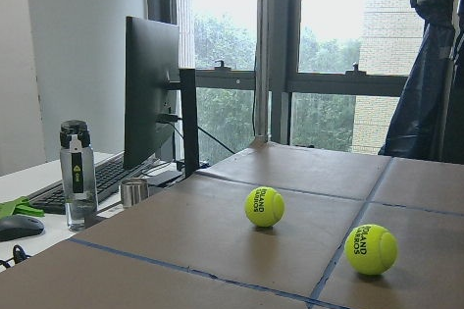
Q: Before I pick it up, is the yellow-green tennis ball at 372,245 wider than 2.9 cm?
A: Yep.
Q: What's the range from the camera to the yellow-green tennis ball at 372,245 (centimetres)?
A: 60.1
